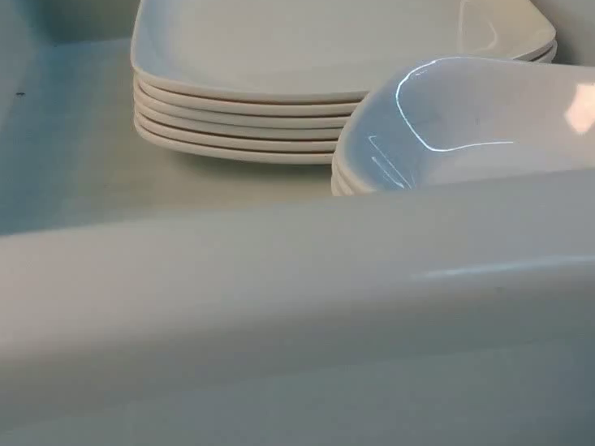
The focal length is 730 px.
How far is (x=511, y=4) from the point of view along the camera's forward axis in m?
0.445

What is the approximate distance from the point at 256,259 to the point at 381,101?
0.509 feet

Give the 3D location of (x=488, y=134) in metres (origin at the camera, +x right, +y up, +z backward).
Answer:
(0.076, 0.036, -0.288)

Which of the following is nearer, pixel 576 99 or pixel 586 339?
pixel 586 339

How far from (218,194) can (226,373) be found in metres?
0.282

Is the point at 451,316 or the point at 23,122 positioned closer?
the point at 451,316

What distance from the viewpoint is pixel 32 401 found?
0.435 feet

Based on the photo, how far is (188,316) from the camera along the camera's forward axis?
0.126 m

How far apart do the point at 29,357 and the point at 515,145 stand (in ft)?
0.699

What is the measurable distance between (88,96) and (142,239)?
0.417 m

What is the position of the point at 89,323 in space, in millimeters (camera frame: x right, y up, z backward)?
(-34, -17, -125)

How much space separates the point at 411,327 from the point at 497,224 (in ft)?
0.085

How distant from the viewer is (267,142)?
1.255 feet

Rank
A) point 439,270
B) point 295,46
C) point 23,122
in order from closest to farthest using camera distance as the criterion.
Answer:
1. point 439,270
2. point 295,46
3. point 23,122

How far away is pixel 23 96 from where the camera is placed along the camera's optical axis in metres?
0.530

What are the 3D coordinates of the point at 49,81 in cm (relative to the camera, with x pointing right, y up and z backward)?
(-17.3, 9.9, -54.7)

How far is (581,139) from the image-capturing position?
0.919 feet

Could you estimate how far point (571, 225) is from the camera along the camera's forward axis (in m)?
0.136

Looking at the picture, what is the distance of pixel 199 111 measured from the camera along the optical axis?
380 mm

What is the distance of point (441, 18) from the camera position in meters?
0.446

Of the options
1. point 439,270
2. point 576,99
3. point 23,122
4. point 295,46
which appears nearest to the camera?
point 439,270

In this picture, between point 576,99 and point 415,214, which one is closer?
point 415,214

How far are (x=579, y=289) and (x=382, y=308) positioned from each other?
0.038 metres
